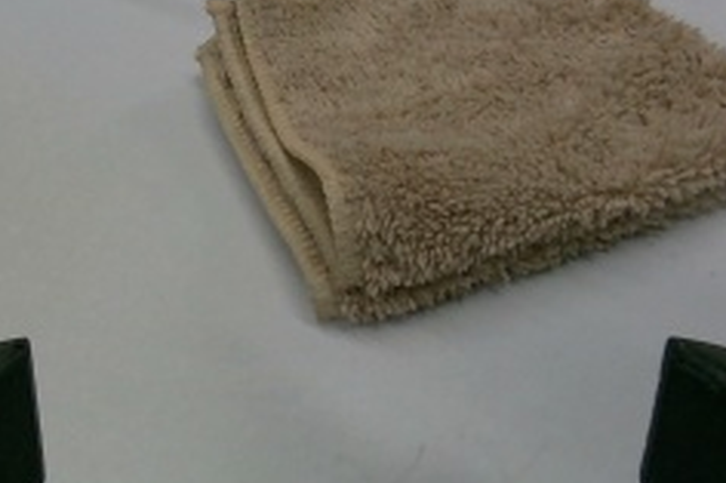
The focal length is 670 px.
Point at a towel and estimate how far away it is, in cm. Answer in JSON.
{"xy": [490, 121], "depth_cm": 17.1}
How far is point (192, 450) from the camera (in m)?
0.15
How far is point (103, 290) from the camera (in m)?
0.18
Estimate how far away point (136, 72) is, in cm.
24.1
